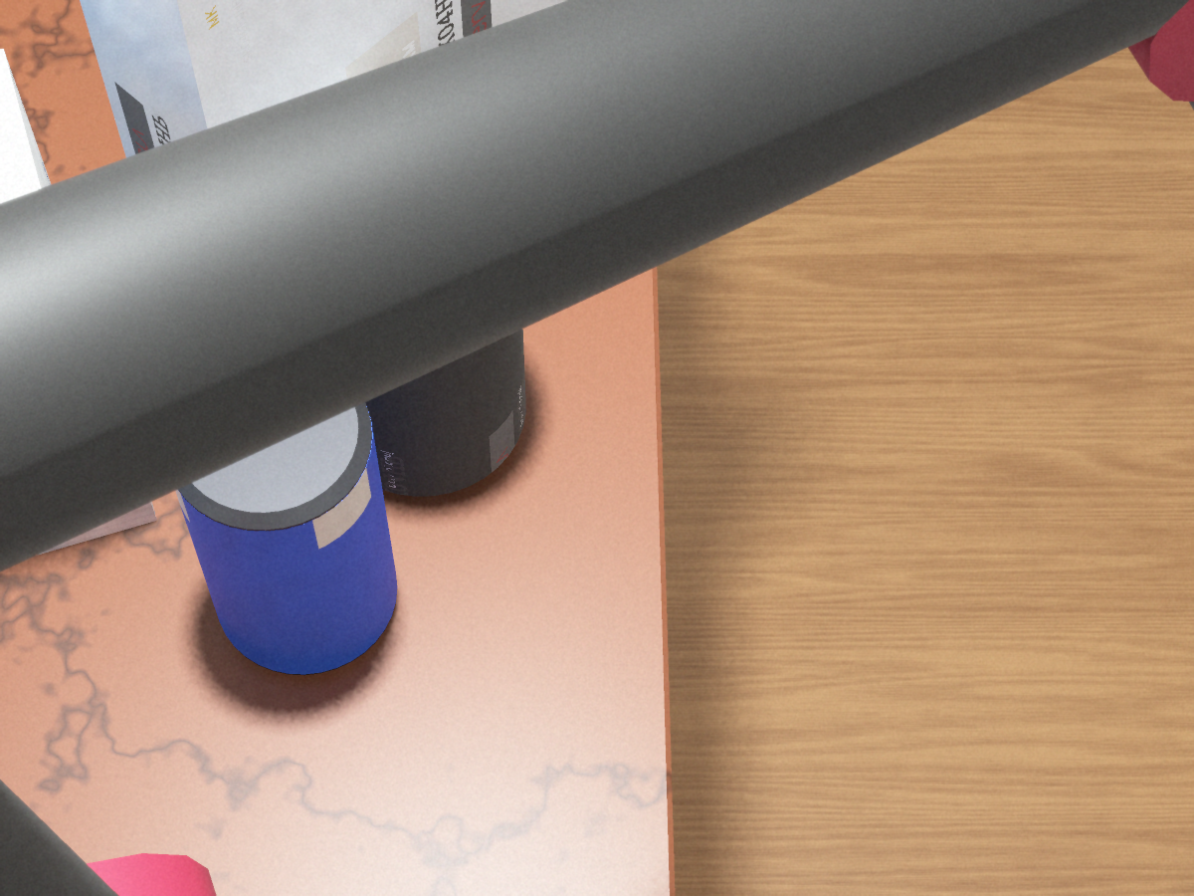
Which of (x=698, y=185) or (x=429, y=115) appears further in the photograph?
(x=698, y=185)

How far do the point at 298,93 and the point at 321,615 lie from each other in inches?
6.91

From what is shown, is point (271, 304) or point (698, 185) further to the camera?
point (698, 185)

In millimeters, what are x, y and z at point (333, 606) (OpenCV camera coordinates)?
(-89, 54, 746)

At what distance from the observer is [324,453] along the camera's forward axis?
2.283 ft

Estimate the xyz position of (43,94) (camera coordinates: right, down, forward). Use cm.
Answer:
(-23.1, -14.8, 91.8)

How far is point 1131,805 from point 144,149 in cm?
100.9

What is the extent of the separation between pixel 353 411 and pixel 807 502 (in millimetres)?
972

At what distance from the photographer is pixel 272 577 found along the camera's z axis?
71.7 centimetres

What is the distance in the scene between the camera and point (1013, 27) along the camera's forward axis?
491mm

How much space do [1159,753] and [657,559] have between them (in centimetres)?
84.3

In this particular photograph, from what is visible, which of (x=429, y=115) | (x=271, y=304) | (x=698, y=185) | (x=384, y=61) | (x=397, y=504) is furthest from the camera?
(x=397, y=504)

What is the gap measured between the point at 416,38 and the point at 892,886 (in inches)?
35.86

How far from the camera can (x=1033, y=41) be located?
499 millimetres

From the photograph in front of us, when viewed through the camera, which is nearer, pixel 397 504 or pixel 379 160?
pixel 379 160

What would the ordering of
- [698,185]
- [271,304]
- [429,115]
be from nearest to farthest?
[271,304] → [429,115] → [698,185]

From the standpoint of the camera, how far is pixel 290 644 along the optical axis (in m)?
0.76

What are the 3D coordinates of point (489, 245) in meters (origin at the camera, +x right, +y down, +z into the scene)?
(-0.020, -0.037, 0.402)

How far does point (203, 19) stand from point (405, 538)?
0.24m

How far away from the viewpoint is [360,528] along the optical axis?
0.72m

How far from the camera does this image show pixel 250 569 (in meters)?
0.71

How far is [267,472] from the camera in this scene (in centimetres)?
69.2

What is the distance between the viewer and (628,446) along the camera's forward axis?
838 millimetres
